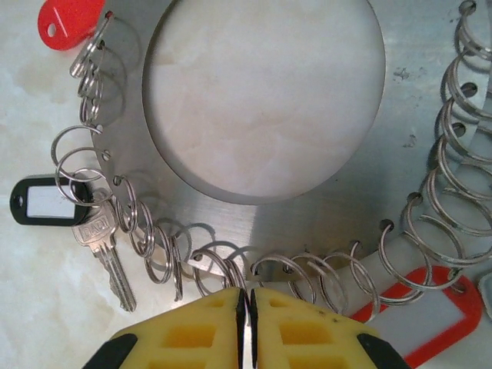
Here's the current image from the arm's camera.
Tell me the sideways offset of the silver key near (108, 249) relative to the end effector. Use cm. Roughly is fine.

left: 6 cm

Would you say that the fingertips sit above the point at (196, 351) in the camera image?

yes

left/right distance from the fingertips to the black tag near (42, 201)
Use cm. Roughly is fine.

left: 9 cm

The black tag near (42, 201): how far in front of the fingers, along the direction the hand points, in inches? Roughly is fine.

2 in

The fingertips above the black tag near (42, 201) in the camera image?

no

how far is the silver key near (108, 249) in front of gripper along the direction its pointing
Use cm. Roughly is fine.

4 cm

